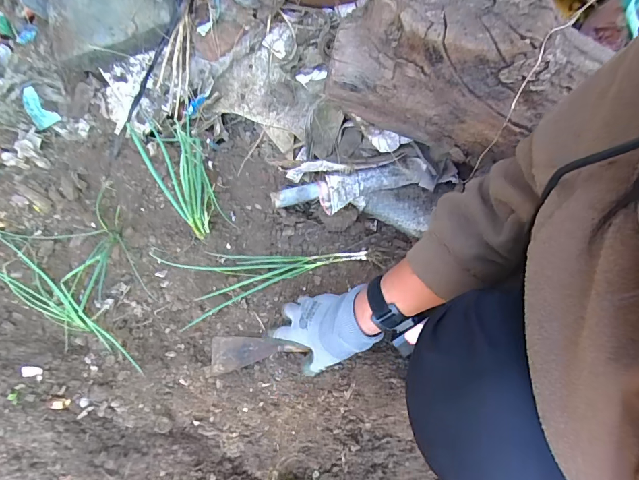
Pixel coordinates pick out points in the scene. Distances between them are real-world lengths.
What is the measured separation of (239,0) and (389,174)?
13.97 inches

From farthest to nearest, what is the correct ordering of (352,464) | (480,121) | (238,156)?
(238,156) > (352,464) > (480,121)

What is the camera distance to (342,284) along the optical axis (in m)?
0.673

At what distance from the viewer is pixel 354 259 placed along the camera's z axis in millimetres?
675

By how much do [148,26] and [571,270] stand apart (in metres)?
0.679

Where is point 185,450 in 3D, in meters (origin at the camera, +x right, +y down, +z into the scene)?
(-0.200, 0.315, 0.584)

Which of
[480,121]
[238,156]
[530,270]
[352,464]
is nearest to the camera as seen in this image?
[530,270]

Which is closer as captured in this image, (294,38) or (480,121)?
(480,121)

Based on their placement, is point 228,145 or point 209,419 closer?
point 209,419

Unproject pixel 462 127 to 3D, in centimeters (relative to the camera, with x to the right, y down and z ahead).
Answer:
(16.0, -12.6, 43.6)

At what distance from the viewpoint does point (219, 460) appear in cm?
59.2

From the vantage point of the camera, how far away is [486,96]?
0.385 m

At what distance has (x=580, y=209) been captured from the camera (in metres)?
0.221

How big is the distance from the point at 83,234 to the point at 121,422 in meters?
0.321

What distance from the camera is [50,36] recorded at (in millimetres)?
706

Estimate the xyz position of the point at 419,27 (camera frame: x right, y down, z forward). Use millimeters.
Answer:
(94, -200, 367)

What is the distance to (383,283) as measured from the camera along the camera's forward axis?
47.8 centimetres

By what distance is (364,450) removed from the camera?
0.597m

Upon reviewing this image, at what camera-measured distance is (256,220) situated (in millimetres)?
714

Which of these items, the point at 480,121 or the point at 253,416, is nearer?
the point at 480,121

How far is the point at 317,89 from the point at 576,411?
0.531 metres

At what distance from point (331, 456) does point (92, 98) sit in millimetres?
753

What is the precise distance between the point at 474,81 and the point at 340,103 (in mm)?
161
